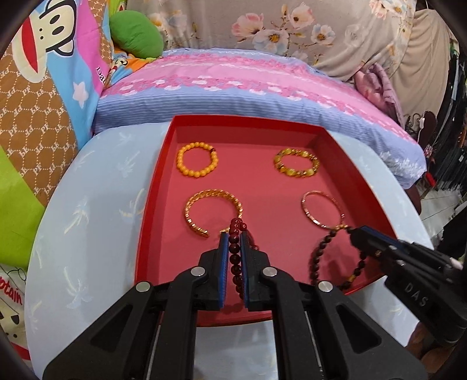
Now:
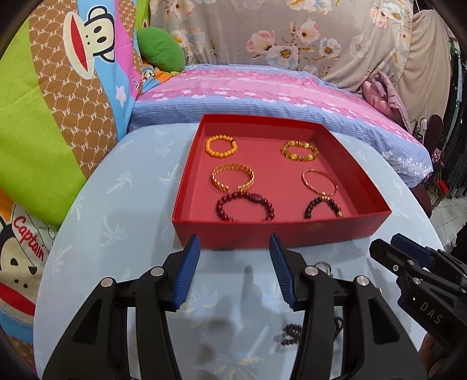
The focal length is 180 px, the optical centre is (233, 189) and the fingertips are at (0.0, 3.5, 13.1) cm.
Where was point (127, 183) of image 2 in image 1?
[84, 218]
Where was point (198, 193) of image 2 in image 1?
[168, 238]
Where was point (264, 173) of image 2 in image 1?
[253, 199]
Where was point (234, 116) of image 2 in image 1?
[214, 117]
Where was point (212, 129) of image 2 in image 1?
[186, 135]
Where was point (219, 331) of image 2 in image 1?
out of view
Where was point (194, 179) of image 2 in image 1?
[161, 216]
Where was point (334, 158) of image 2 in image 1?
[337, 171]
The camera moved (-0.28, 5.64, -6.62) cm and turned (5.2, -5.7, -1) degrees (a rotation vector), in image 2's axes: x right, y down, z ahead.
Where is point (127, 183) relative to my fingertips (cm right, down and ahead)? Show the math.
Same point in image 1: (84, 218)
Lens distortion: too large to triangulate
Estimated depth ~ 23.8 cm
Right of the camera ~ -16.1 cm
Down from the camera ~ -1.0 cm
From the fingertips = (right, down, depth) - fingertips = (-16.1, -1.0, 23.8) - (0.0, 3.5, 13.1) = (-16.1, -4.5, 10.7) cm
Is that point where the fingertips would close? no
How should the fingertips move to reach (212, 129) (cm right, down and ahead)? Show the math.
Same point in image 1: (186, 135)
Lens distortion: small
Without the rotation = (186, 135) rotated by (-5.2, 5.7, 1) degrees = (206, 153)
Parallax in y = 153 - 129 = 24 px
Pixels from centre = 153 - 189 = -36 px
Depth = (focal length * move down - pixels from centre * move ahead) / parallax = (180 * 5.64 - (-36) * (-6.62)) / 24 = (1015.2 - 238.32) / 24 = 776.88 / 24 = 32.4 cm
Right of the camera ~ -4.0 cm
Down from the camera ~ -11.3 cm
From the fingertips = (right, down, depth) - fingertips = (-4.0, -11.3, 32.4) - (0.0, 3.5, 13.1) = (-4.0, -14.8, 19.3) cm
Is that point where the fingertips would close? no
